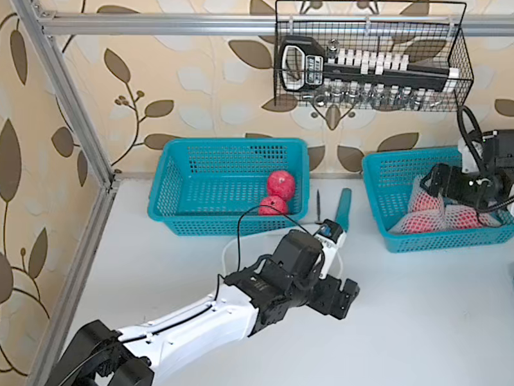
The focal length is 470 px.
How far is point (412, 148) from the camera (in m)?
1.195
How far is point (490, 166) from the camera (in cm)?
81.6
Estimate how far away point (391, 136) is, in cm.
116.1
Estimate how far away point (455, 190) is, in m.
0.929
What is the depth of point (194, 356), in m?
0.540
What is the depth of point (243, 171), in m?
1.219
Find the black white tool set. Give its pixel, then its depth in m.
(306, 64), 0.851 m
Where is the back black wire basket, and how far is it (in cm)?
(356, 56), 82.9 cm
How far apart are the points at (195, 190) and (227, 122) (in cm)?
19.6
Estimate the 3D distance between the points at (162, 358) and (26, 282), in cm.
61.9
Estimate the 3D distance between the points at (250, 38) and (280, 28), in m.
0.090
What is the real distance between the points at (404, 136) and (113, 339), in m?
0.881
